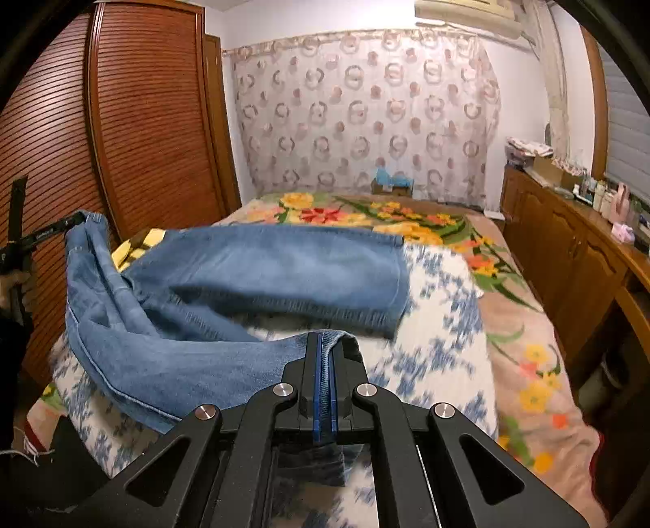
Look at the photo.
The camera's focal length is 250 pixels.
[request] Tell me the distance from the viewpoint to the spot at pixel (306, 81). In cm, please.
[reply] roughly 163.8 cm
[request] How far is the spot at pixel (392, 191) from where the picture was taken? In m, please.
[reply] roughly 1.747 m
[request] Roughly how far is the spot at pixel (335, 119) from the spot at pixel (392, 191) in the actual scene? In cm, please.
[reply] roughly 77.1 cm
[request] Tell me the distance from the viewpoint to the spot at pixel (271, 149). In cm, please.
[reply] roughly 204.9 cm
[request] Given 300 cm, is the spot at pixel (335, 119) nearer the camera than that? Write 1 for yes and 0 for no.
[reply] 1
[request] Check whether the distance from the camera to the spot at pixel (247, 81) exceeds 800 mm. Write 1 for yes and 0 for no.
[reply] 1
